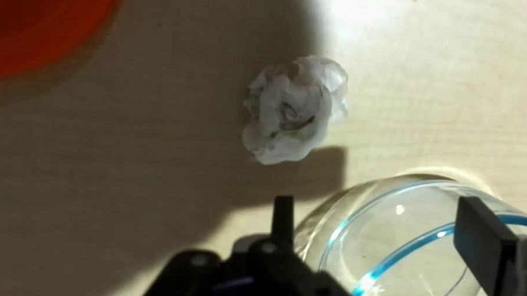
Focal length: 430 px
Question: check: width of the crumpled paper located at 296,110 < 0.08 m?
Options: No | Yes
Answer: Yes

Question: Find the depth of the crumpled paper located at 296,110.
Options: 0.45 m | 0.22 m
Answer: 0.22 m

